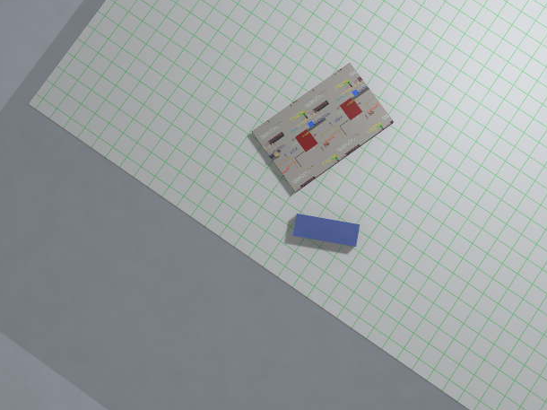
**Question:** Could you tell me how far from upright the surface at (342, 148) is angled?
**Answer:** 90 deg

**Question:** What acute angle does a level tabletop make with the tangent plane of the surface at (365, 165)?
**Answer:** 0 deg

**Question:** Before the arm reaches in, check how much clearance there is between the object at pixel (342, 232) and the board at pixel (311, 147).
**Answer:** 2.6 cm

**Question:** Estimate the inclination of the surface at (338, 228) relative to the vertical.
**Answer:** 90 deg

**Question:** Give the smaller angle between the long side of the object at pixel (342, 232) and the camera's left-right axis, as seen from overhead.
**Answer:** 10 deg

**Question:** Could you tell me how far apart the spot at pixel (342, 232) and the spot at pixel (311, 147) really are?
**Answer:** 10.8 cm

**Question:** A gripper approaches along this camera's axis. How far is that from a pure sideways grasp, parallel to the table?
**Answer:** 83 deg

